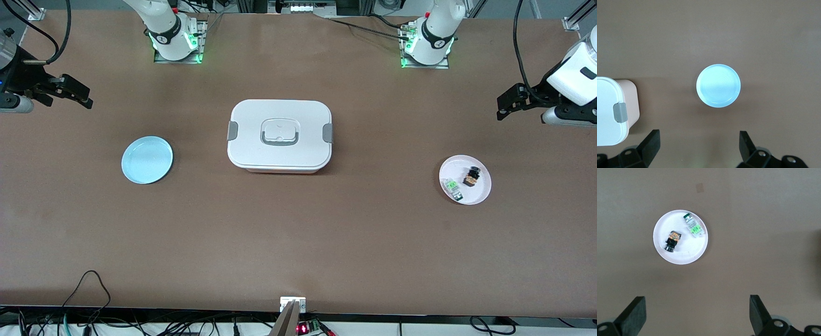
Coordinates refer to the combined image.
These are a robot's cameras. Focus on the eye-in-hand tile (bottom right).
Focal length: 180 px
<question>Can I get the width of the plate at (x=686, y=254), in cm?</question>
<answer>18.6 cm</answer>
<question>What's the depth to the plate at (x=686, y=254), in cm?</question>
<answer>61.0 cm</answer>
